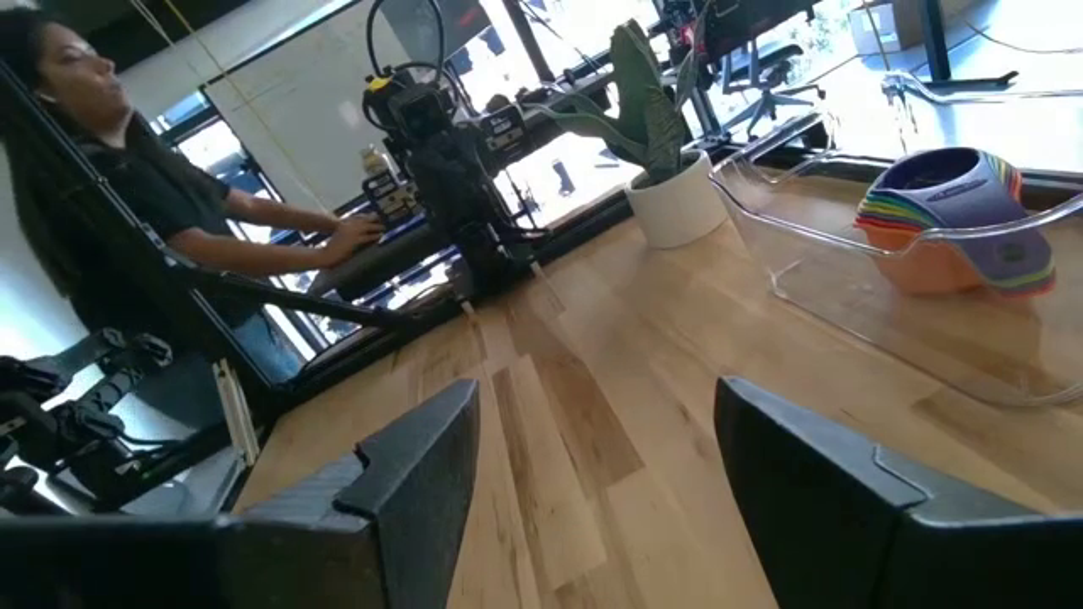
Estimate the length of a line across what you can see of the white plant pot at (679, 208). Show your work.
Real size: about 8.6 cm
Edges: (636, 218), (713, 191)
Size in the image = sqrt((713 - 636)^2 + (218 - 191)^2) = 82 px
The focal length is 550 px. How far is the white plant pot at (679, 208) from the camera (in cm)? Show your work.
Distance = focal length * real size / size in the image = 550 * 8.6 / 82 = 57.7 cm
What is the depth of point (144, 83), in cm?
308.1
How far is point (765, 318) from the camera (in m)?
0.419
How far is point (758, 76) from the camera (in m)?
3.383
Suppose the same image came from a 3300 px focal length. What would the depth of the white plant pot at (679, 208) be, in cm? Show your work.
Distance = focal length * real size / size in the image = 3300 * 8.6 / 82 = 346.1 cm
